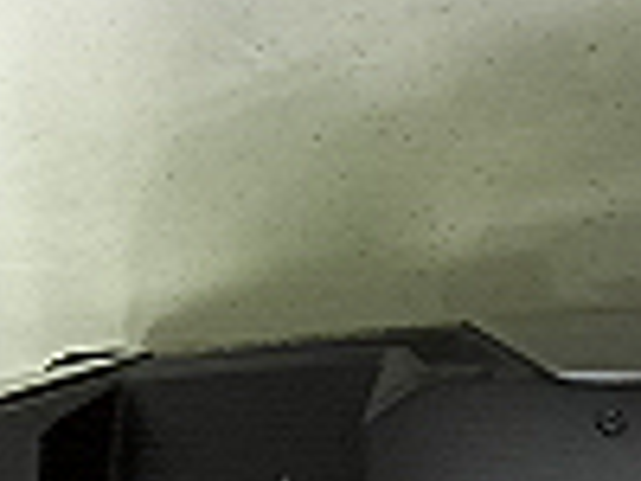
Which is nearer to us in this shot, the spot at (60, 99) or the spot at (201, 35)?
spot at (201, 35)
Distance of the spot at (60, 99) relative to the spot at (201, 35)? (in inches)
8.6
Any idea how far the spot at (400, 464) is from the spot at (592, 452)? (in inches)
2.8
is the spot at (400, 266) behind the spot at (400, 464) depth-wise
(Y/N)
Y
